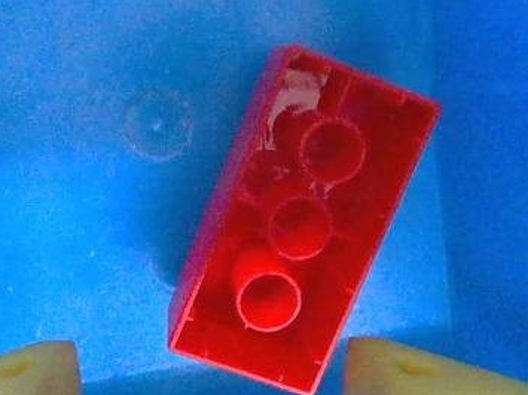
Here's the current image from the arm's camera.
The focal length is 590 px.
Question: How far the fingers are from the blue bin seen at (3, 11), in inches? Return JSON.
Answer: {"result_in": 3.4}

